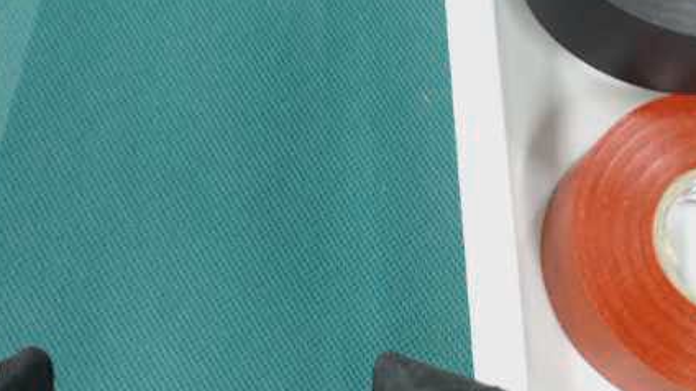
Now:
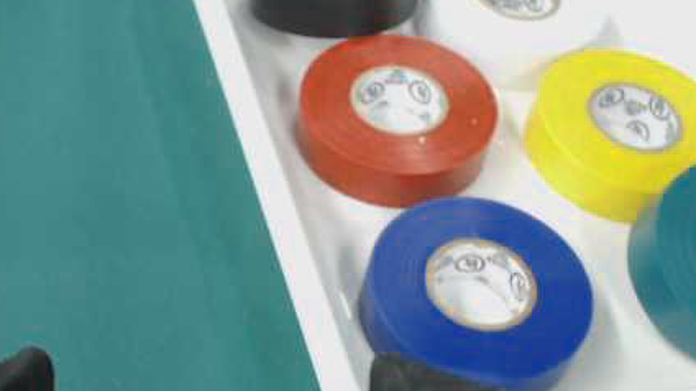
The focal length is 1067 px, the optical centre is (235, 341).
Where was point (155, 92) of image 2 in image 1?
[338, 103]
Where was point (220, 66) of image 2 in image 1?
[465, 167]
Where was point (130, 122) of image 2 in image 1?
[291, 157]
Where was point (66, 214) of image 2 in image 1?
[167, 325]
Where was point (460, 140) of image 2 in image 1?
out of view
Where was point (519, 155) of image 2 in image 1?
out of view
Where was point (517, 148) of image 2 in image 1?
out of view
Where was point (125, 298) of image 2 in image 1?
out of view
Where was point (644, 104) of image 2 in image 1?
out of view
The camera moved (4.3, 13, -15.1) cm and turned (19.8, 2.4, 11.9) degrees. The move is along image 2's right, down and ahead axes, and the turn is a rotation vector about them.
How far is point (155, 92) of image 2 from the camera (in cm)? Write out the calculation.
In image 1: (338, 103)
Lens distortion: small
Corrected for the turn = (338, 103) rotated by (-19.8, -2.4, -11.9) degrees = (279, 463)
Parallax in y = 463 - 92 = 371 px
Pixels from centre = 463 - 341 = 122 px
Depth = (focal length × move down - pixels from centre × move ahead) / parallax = (1067 × 13 - 122 × (-15.1)) / 371 = (13871 - (-1842.2)) / 371 = 15713.2 / 371 = 42.4 cm
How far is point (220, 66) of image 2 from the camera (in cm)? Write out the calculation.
In image 1: (465, 167)
Lens distortion: small
Corrected for the turn = (465, 167) rotated by (-19.8, -2.4, -11.9) degrees = (416, 498)
Parallax in y = 498 - 66 = 432 px
Pixels from centre = 498 - 341 = 157 px
Depth = (focal length × move down - pixels from centre × move ahead) / parallax = (1067 × 13 - 157 × (-15.1)) / 432 = (13871 - (-2370.7)) / 432 = 16241.7 / 432 = 37.6 cm
